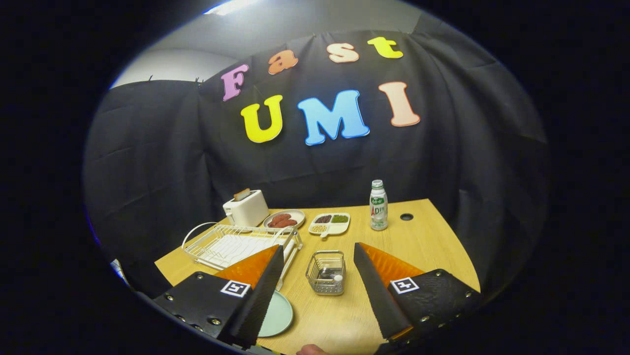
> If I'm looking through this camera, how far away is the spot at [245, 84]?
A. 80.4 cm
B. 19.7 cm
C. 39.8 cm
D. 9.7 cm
A.
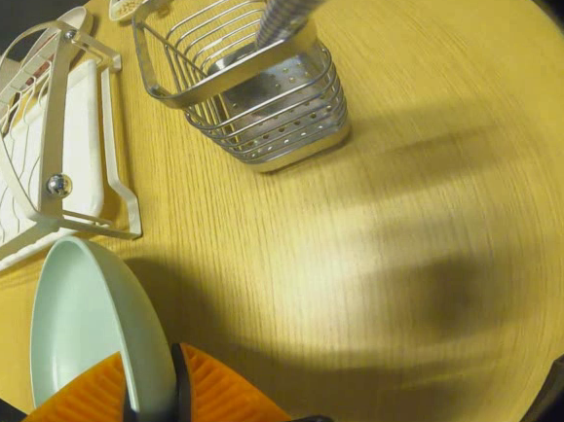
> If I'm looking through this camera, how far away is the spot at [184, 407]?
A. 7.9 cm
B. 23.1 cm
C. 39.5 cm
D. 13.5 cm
A.
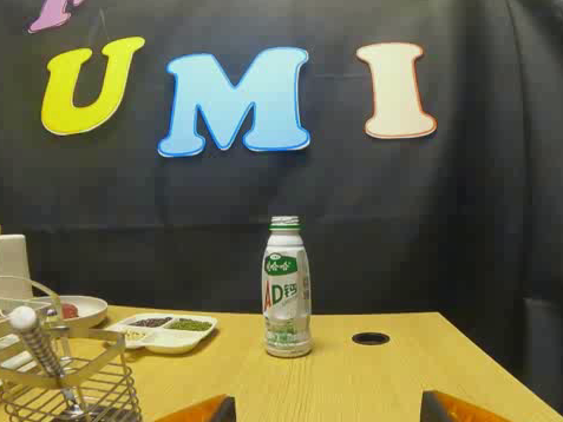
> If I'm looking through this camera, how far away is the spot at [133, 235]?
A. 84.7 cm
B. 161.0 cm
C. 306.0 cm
A.
